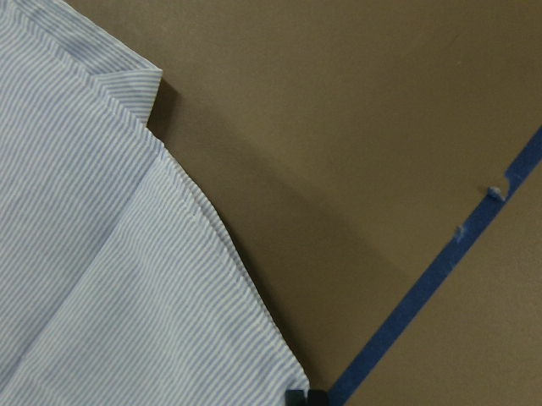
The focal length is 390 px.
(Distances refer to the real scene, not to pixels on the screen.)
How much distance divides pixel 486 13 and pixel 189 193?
0.177 meters

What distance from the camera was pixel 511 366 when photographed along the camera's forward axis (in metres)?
0.194

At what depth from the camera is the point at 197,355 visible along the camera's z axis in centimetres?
17.4

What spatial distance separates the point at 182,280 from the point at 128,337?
4.2 centimetres

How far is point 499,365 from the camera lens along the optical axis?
0.194 meters

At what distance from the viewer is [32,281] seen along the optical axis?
0.659 ft

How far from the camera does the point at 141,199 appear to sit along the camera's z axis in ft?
0.642

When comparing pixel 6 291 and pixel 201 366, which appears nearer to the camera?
pixel 201 366

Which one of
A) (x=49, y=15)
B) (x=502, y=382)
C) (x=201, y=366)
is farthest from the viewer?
(x=49, y=15)

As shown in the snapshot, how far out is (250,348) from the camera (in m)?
0.168

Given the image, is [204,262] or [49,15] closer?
[204,262]

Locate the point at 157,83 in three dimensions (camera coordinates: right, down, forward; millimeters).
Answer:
(-61, -63, 207)

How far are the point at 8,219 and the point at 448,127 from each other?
233 millimetres

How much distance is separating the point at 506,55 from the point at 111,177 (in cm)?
21.0

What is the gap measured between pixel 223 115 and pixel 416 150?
0.102 m

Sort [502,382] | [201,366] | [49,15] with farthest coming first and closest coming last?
[49,15] → [502,382] → [201,366]

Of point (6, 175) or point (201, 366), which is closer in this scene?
point (201, 366)

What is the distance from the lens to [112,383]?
18.9 cm

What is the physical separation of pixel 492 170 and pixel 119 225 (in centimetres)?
19.0

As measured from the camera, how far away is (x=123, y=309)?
0.625 ft

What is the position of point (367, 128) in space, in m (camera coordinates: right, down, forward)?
(0.050, -0.038, 0.204)

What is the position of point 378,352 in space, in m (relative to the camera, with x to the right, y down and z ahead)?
(0.054, 0.077, 0.199)

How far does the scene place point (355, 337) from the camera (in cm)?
20.1
